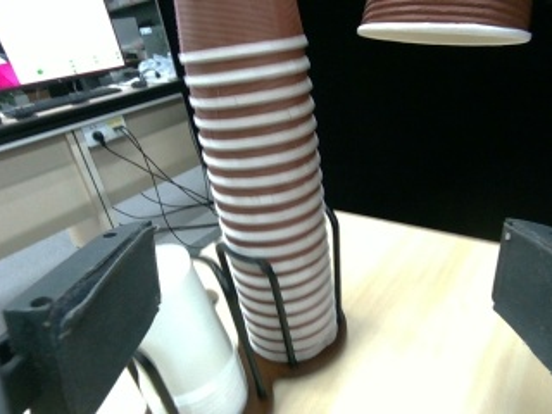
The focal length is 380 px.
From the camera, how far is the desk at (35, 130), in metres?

0.916 m

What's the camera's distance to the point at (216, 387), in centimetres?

26.9 cm

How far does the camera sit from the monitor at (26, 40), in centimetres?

153.0 cm

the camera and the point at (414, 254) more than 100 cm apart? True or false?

False

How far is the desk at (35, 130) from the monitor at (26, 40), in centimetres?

88.1 cm

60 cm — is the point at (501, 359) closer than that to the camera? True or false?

True

